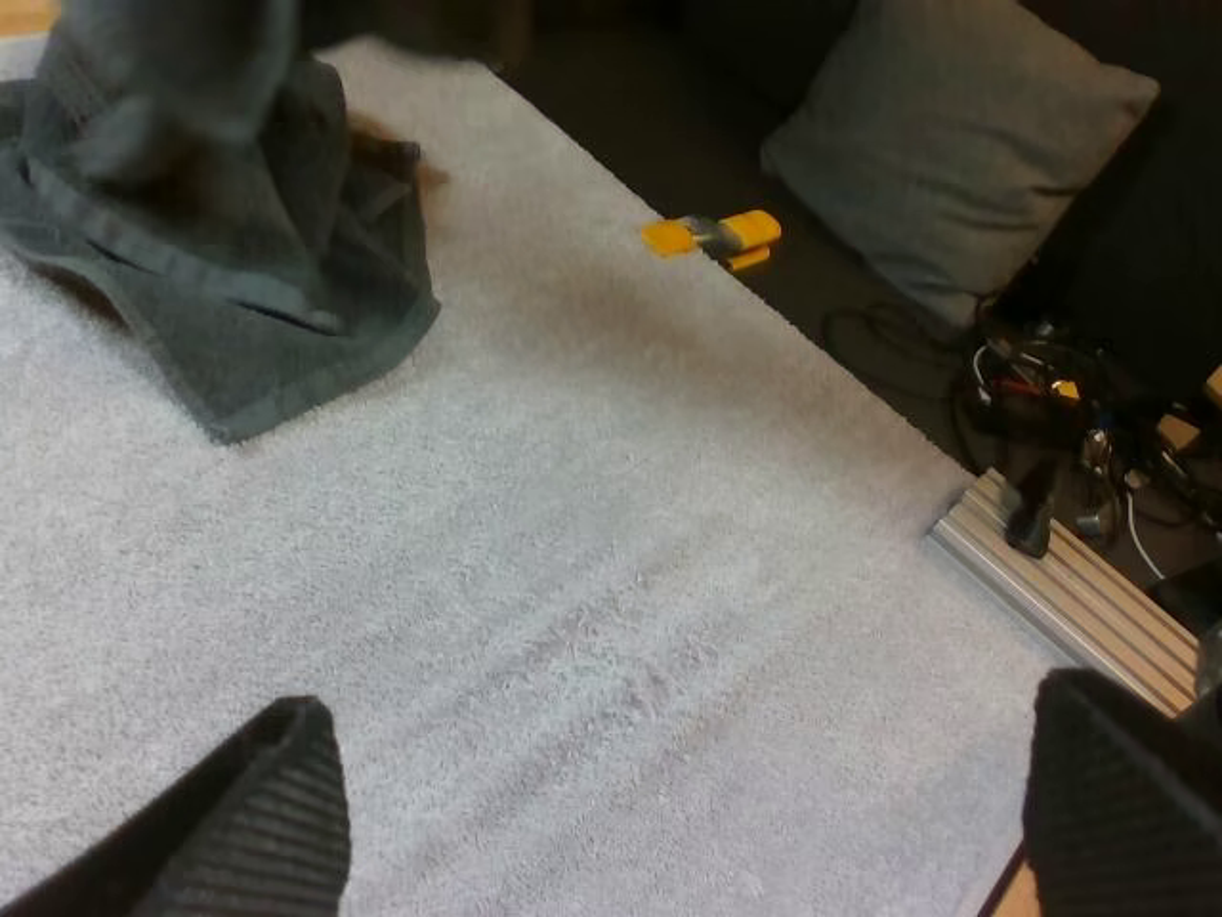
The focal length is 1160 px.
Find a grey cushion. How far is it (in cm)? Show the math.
Location: (951, 125)
Edge pixels: (843, 39), (1061, 213)
Span in the image = sqrt((1061 - 843)**2 + (213 - 39)**2) = 279 px
Real span ~ 32.2 cm
Distance from the camera = focal length * real span / span in the image = 1160 * 32.2 / 279 = 133.9 cm
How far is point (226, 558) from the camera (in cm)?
46.6
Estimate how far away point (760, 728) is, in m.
0.517
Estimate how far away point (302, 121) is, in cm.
58.0
